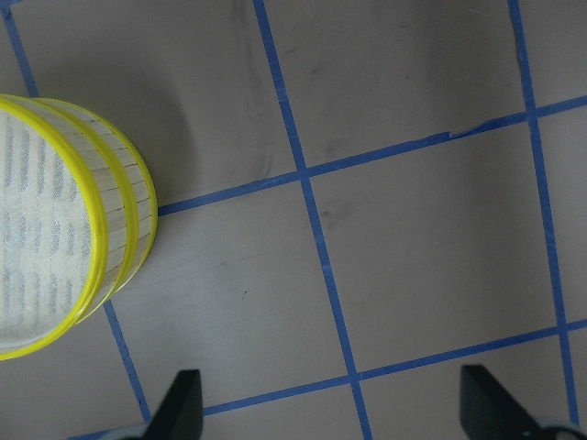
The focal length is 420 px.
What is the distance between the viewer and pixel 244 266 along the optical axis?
45.4 centimetres

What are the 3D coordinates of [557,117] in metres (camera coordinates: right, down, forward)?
(0.258, -0.099, 0.422)

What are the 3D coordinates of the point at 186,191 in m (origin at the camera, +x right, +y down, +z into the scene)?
(-0.116, -0.027, 0.439)

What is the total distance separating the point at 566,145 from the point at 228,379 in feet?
1.44

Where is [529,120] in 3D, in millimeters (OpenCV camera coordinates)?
(231, -97, 423)

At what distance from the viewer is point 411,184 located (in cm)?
43.6

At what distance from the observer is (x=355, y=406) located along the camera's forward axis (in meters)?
0.49

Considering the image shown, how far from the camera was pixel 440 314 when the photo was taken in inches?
18.25

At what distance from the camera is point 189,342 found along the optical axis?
1.548 feet

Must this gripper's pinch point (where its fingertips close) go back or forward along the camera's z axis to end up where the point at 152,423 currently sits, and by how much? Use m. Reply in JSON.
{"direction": "back", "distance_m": 0.049}

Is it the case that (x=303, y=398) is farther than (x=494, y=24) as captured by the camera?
Yes

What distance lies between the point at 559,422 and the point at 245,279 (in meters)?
0.40

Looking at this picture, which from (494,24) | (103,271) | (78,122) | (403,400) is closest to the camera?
(103,271)

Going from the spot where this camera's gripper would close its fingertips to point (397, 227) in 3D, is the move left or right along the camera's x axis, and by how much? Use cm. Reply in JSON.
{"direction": "right", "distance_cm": 9.3}

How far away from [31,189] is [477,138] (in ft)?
1.35

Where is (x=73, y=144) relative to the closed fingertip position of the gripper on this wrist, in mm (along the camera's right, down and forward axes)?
(-185, -116, 168)

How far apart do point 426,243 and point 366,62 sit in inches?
7.65

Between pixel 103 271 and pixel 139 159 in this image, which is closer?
pixel 103 271

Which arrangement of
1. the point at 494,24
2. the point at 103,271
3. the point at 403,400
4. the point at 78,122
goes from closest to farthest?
the point at 103,271 → the point at 78,122 → the point at 494,24 → the point at 403,400

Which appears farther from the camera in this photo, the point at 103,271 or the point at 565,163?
the point at 565,163

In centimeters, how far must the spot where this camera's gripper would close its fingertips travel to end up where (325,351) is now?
32.6

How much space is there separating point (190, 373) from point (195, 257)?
1.061ft

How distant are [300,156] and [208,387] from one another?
0.28m

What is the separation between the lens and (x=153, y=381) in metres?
0.48

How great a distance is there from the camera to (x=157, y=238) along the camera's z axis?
0.45m

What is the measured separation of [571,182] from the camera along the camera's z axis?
1.426 ft

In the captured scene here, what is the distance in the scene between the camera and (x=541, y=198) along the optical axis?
43.8 centimetres
